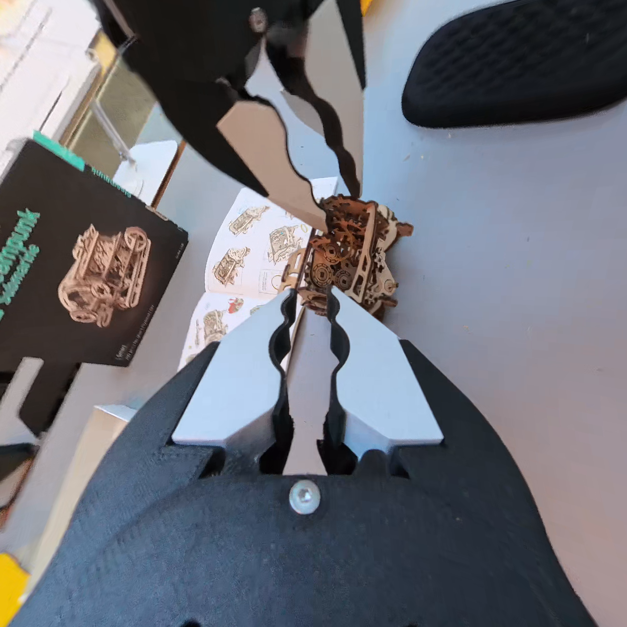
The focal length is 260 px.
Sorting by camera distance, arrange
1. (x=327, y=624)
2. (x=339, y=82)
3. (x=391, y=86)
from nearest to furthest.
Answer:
(x=327, y=624) < (x=339, y=82) < (x=391, y=86)

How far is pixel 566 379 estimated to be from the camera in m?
0.170

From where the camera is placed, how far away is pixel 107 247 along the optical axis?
0.947ft

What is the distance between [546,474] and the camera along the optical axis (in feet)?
0.527

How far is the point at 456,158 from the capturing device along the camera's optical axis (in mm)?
244

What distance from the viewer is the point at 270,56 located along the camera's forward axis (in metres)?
0.128

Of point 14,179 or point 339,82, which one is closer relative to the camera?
point 339,82

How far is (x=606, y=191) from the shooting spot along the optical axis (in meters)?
0.189

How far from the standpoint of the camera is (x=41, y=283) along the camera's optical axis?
0.820 feet

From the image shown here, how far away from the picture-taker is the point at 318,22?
108 millimetres

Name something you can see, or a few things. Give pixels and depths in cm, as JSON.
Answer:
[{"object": "grey table", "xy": [508, 305], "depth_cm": 19.4}, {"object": "wooden gear model", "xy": [349, 258], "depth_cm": 19.3}, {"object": "black kit box", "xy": [85, 254], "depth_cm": 27.2}]

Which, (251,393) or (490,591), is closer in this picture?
(490,591)

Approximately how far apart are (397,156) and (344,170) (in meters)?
0.137

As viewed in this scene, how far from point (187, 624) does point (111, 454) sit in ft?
0.128

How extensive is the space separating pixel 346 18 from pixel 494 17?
255 millimetres

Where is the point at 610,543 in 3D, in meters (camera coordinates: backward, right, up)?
(-0.143, 0.162, -0.125)

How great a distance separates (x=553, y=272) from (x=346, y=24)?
199mm

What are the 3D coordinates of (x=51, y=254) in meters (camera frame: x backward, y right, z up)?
(-0.250, -0.249, 0.056)
